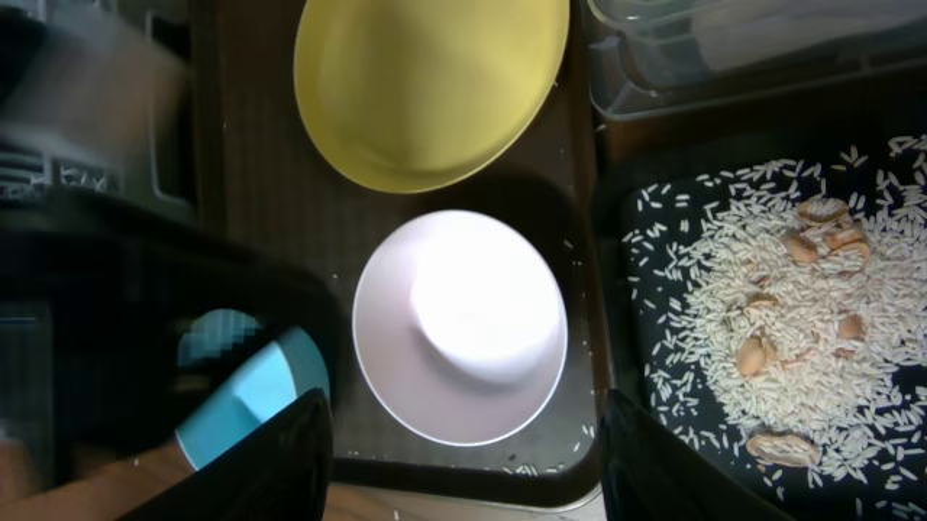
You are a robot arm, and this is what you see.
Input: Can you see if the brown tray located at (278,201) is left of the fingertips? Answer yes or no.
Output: Yes
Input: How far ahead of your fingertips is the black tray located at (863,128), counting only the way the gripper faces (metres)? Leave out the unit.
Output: 0.14
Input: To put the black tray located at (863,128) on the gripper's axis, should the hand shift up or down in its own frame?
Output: up
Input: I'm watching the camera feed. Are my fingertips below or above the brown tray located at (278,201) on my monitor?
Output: Below
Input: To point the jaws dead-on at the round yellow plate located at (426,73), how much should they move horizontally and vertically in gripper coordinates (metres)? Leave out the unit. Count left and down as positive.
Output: 0.02, -0.05
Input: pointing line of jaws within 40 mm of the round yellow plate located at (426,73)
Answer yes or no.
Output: No
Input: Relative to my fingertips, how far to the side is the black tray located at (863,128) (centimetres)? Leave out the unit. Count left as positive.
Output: -18
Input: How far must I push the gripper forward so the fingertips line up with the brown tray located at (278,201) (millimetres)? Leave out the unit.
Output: 262
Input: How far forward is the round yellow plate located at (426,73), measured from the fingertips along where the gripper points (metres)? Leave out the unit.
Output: 0.25
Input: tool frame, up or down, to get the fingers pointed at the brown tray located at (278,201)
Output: down
